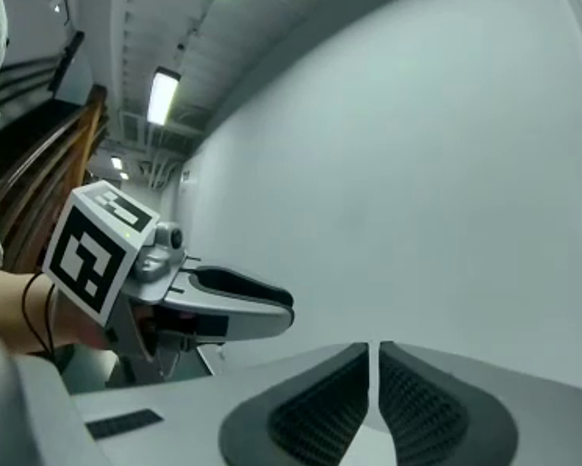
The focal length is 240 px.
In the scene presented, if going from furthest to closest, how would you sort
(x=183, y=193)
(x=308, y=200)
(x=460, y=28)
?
(x=183, y=193)
(x=308, y=200)
(x=460, y=28)

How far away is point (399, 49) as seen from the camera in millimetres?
561

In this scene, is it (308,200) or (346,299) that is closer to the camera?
(346,299)

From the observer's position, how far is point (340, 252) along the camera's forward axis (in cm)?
67.7

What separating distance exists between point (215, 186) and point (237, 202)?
55.8 cm

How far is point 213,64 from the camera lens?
184.0cm

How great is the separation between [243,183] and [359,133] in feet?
2.840

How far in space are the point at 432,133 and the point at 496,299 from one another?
399 mm

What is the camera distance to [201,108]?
8.815ft

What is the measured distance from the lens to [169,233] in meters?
0.209

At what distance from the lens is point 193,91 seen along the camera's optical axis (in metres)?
2.317

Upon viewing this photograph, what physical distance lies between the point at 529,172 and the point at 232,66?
7.324ft

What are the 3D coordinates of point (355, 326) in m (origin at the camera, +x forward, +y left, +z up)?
(0.602, -0.165, -0.256)

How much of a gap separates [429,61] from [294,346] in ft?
3.321

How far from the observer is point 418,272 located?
1.515ft

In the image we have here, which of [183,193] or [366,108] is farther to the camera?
[183,193]

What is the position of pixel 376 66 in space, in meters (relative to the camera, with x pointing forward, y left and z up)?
(0.635, -0.241, 0.546)

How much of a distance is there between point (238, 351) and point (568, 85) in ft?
5.306

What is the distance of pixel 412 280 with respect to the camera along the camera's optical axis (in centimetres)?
47.3

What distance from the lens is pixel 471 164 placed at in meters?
0.375

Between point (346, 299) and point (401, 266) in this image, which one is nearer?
point (401, 266)

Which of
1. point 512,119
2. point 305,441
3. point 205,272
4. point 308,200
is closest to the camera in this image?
point 305,441

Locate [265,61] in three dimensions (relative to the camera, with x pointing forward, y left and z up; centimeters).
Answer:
(154.0, 25.5, 121.6)
